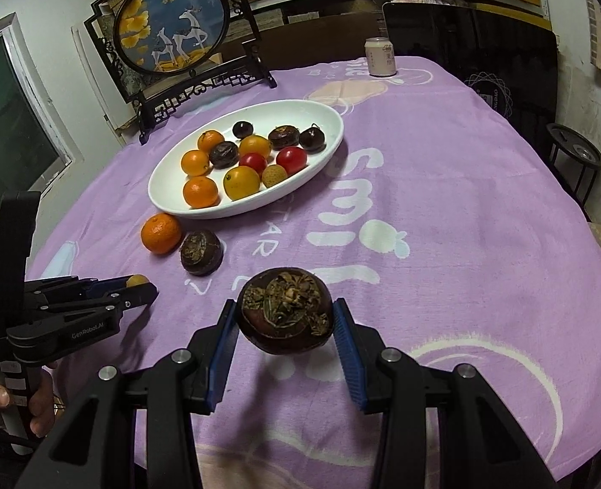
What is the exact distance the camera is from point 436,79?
404 millimetres

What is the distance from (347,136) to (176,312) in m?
0.281

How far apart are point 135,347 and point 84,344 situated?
74mm

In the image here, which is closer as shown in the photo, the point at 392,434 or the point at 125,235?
the point at 392,434

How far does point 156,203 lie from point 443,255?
0.909 ft

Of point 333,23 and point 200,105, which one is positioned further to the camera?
point 333,23

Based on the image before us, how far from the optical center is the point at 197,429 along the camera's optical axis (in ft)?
0.411

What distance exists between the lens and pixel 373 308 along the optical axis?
16.3 cm

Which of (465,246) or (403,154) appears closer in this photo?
(465,246)

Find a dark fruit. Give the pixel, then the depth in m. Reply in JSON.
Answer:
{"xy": [285, 309], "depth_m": 0.103}

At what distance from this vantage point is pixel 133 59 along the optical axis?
0.443 metres

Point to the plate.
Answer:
(325, 149)

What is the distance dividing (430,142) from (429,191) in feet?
0.302

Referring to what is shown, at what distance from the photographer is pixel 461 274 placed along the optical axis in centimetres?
15.8

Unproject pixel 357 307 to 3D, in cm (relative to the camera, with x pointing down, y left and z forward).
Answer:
(4.1, -3.7, 16.5)

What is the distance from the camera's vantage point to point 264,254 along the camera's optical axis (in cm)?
21.7

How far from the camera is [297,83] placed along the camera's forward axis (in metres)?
0.548

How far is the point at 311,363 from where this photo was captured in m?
0.148

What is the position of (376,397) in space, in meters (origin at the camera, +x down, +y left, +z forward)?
(0.044, -0.022, 0.064)
